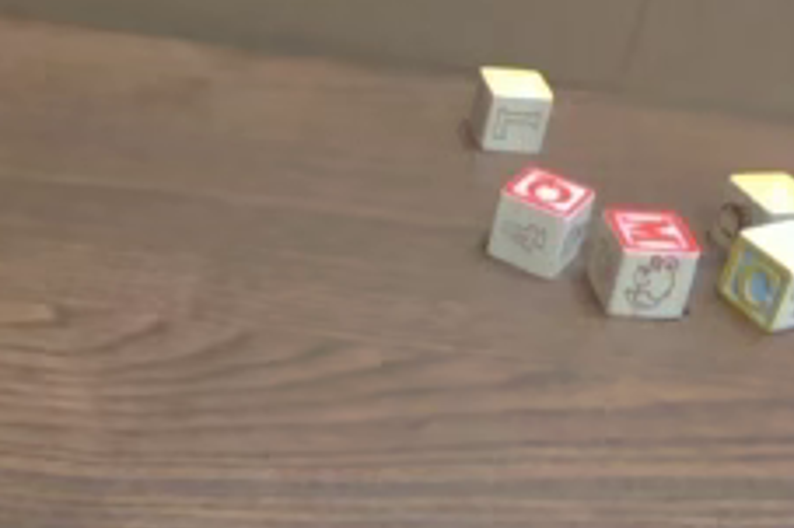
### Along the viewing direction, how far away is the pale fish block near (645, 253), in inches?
16.6in

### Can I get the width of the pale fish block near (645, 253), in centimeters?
4.0cm

